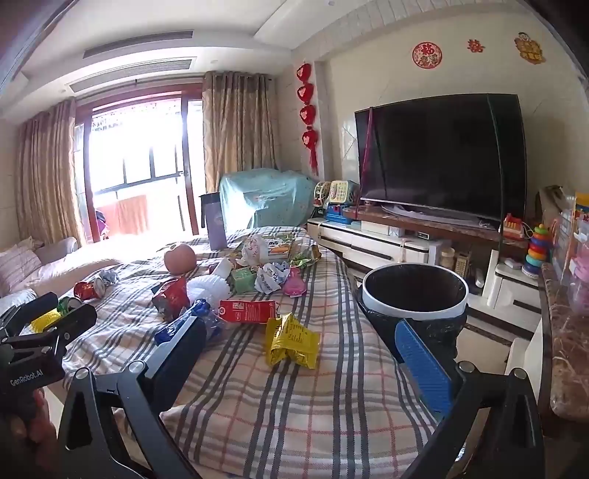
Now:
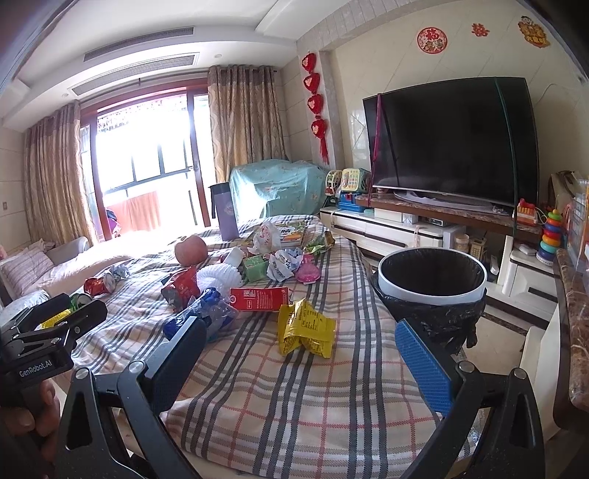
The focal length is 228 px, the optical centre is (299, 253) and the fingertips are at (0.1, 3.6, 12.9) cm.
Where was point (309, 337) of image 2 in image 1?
[295, 349]
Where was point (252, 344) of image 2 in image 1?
[240, 355]
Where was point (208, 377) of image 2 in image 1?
[199, 385]
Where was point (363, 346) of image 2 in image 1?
[347, 358]
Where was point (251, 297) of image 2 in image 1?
[239, 309]
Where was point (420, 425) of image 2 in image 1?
[400, 432]
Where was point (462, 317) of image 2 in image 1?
[442, 331]
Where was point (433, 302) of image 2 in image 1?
[414, 317]
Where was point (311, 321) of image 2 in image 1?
[297, 334]
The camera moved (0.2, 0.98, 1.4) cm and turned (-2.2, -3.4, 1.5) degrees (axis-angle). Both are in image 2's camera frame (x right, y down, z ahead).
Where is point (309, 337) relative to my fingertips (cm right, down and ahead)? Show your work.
Match in image 1: (295, 349)
Lens distortion: small
Without the rotation = (295, 349) rotated by (2.2, 3.4, -1.5) degrees = (311, 339)
Disparity in x = 311 − 309 = 2 px, too small to triangulate
Estimated depth ≈ 23.2 cm
Right of the camera ≈ 1.1 cm
Down from the camera ≈ 9.0 cm
From the fingertips = (right, down, depth) − fingertips = (1.1, 9.0, 23.2) − (0.1, 3.6, 12.9) = (1.0, 5.4, 10.3) cm
Is that point where the fingertips would close? no
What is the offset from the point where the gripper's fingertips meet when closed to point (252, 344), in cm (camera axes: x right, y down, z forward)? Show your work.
Match in image 1: (240, 355)
Lens distortion: small
Without the rotation = (240, 355) rotated by (2.2, 3.4, -1.5) degrees = (258, 345)
Disparity in x = 258 − 252 = 6 px, too small to triangulate
Estimated depth ≈ 27.1 cm
Right of the camera ≈ -6.0 cm
Down from the camera ≈ 11.7 cm
From the fingertips = (right, down, depth) − fingertips = (-6.0, 11.7, 27.1) − (0.1, 3.6, 12.9) = (-6.1, 8.1, 14.2) cm
Is that point where the fingertips would close? no
